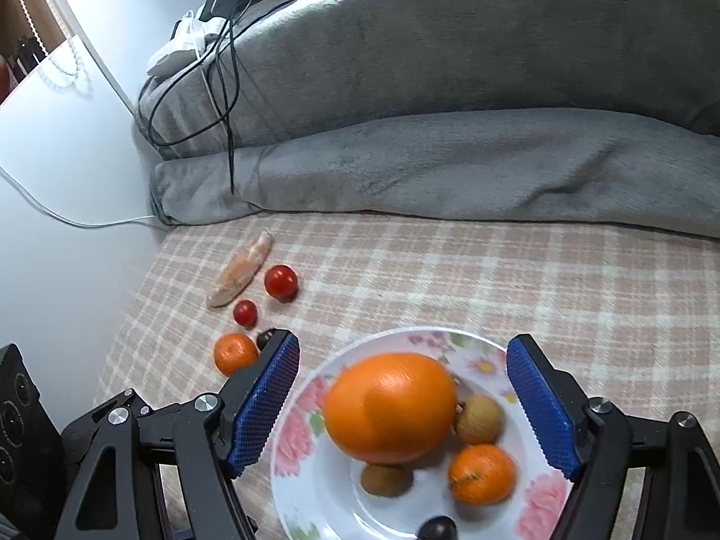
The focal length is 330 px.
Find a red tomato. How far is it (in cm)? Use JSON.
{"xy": [283, 285], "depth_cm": 28.0}
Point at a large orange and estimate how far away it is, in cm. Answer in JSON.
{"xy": [390, 406], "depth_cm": 14.5}
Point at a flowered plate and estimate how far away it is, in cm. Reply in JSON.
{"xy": [333, 523], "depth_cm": 15.0}
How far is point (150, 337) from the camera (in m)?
0.327
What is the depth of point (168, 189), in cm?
42.5
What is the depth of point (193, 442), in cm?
5.5
